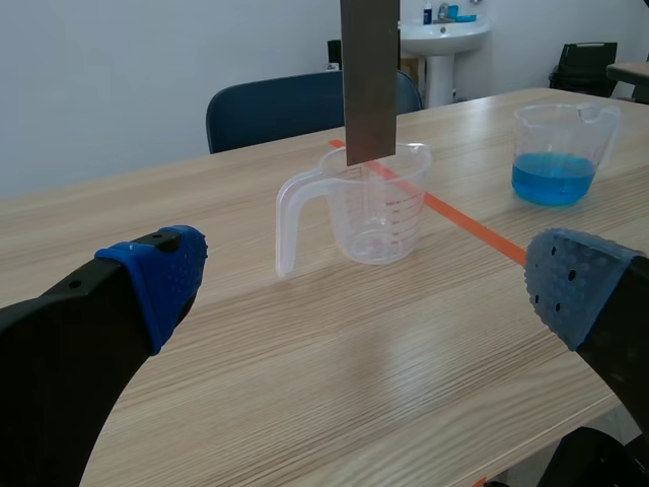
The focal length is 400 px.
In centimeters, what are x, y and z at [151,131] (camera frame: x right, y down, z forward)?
(-63.2, -42.8, 142.1)

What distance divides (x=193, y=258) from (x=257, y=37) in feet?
5.74

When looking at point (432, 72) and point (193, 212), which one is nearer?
point (193, 212)

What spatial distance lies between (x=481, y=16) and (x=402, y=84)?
6.563 feet

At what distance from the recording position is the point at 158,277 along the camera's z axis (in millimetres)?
92

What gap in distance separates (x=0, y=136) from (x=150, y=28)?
0.57 metres

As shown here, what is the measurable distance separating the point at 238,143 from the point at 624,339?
76.1cm

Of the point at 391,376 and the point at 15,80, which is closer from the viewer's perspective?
the point at 391,376

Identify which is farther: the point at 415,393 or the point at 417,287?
the point at 417,287

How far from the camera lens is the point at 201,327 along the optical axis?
30.6 cm

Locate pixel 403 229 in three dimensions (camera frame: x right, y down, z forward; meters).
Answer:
(0.063, -0.018, 0.336)

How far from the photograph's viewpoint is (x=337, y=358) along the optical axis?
10.57 inches

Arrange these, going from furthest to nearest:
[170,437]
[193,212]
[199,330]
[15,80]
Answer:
[15,80] > [193,212] > [199,330] > [170,437]

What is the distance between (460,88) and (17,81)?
7.788 feet

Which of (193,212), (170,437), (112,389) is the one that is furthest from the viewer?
(193,212)

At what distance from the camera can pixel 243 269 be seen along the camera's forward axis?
369 mm

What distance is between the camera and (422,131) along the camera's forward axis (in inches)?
26.80

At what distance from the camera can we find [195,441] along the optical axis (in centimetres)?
22.5

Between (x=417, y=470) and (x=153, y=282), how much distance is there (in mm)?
174

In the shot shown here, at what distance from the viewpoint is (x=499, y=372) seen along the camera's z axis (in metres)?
0.25

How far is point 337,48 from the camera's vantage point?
1968 mm

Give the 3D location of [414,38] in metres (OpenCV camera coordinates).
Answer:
(0.505, -1.247, 2.320)

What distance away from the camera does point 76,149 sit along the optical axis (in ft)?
4.30
